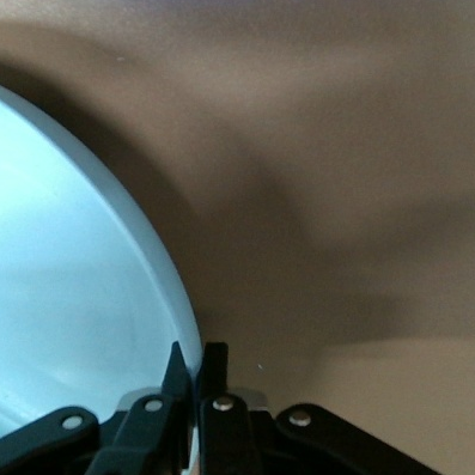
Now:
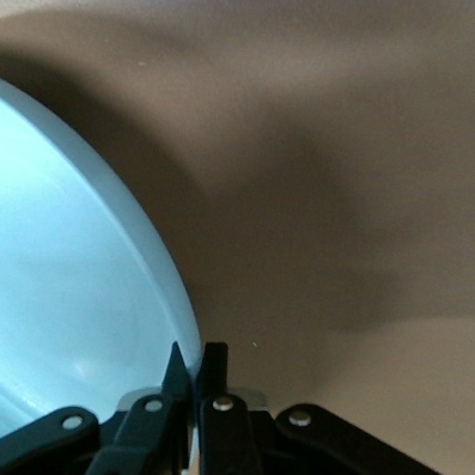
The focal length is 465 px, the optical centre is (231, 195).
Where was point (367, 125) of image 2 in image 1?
[367, 136]
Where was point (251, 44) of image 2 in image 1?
[238, 47]
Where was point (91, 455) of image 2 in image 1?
on the gripper
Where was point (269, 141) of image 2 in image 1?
[259, 153]
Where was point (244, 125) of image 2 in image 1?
[231, 135]
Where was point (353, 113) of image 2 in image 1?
[351, 123]
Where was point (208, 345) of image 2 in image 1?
on the gripper
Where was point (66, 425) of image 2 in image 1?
on the gripper
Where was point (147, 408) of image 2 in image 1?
on the gripper
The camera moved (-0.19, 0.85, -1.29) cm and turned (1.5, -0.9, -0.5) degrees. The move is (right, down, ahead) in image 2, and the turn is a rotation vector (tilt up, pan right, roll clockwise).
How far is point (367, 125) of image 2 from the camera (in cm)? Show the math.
Match in image 1: (367, 136)
Lens distortion: small
With the camera's turn undone = (367, 136) rotated by (-1.5, 0.9, 0.5) degrees = (375, 149)
Disparity in y = 149 - 125 = 24 px
Pixels from centre = 149 - 195 = -46 px
Depth = (focal length × move down - pixels from centre × move ahead) / disparity = (465 × 0.85 - (-46) × (-1.29)) / 24 = (395.25 - 59.34) / 24 = 335.91 / 24 = 14.0 cm
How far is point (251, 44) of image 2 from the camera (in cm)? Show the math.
Match in image 1: (238, 47)
Lens distortion: small
With the camera's turn undone = (238, 47) rotated by (-1.5, 0.9, 0.5) degrees = (246, 60)
Disparity in y = 60 - 44 = 16 px
Pixels from centre = 60 - 195 = -135 px
Depth = (focal length × move down - pixels from centre × move ahead) / disparity = (465 × 0.85 - (-135) × (-1.29)) / 16 = (395.25 - 174.15) / 16 = 221.1 / 16 = 13.8 cm
